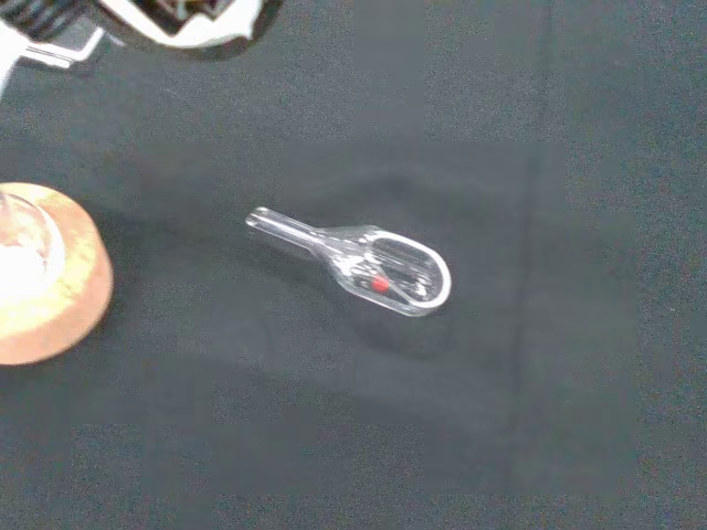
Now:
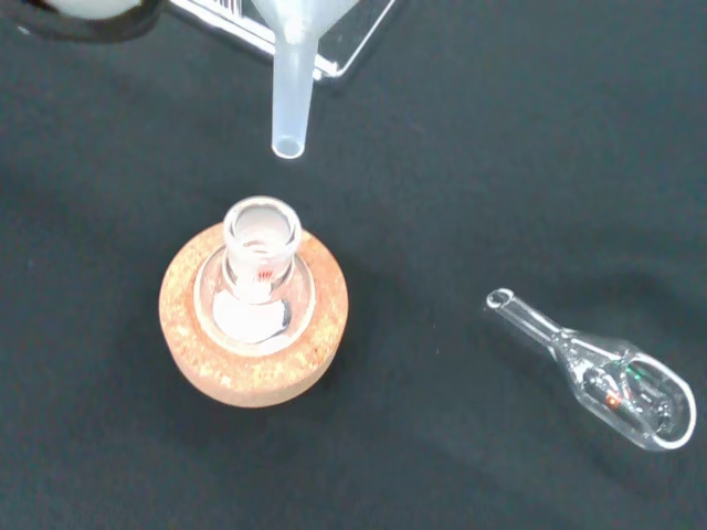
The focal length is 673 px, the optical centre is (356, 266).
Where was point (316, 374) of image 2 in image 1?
[82, 314]
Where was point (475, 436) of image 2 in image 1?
[256, 342]
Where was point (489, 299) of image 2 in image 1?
[248, 219]
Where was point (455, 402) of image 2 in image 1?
[233, 317]
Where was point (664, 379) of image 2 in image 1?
[414, 251]
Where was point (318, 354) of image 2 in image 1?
[72, 291]
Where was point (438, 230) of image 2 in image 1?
[199, 173]
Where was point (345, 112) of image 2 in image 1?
[94, 88]
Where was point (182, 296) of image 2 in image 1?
out of view
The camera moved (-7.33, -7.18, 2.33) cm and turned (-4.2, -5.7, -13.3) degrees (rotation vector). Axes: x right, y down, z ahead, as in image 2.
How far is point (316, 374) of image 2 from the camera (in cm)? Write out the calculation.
In image 1: (82, 314)
Lens distortion: small
Corrected for the turn = (82, 314) rotated by (4.2, 5.7, 13.3) degrees = (159, 210)
Disparity in y = 210 − 374 = -164 px
Pixels from centre = 210 − 266 = -56 px
Depth = (focal length × move down − pixels from centre × move ahead) ÷ disparity = (673 × (-7.18) − (-56) × 2.33) ÷ (-164) = (-4832.14 − (-130.48)) ÷ (-164) = -4701.66 ÷ (-164) = 28.7 cm
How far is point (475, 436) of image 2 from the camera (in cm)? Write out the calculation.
In image 1: (256, 342)
Lens distortion: small
Corrected for the turn = (256, 342) rotated by (4.2, 5.7, 13.3) degrees = (315, 275)
Disparity in y = 275 − 436 = -161 px
Pixels from centre = 275 − 266 = 9 px
Depth = (focal length × move down − pixels from centre × move ahead) ÷ disparity = (673 × (-7.18) − 9 × 2.33) ÷ (-161) = (-4832.14 − 20.97) ÷ (-161) = -4853.11 ÷ (-161) = 30.1 cm
